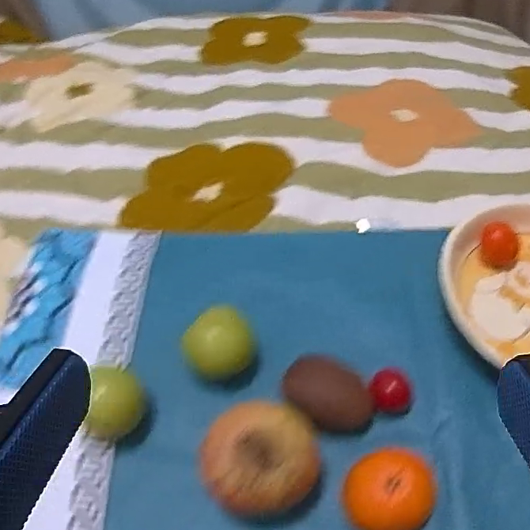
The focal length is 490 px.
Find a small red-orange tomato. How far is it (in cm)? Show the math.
Pixel: (499, 244)
Edge pixels: (494, 269), (503, 221)
Size in the image = √((503 - 494)² + (269 - 221)²) = 49 px
Actual size ≈ 4.2 cm
Distance = focal length × actual size / size in the image = 490 × 4.2 / 49 = 42.0 cm
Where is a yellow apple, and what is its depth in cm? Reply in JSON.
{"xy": [260, 458], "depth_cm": 24.7}
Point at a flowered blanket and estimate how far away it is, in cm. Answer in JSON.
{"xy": [221, 128], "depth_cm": 89.8}
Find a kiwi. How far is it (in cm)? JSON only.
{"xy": [327, 393], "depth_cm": 30.2}
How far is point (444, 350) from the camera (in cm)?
35.8
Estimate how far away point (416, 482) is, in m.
0.247
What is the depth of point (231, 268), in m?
0.427
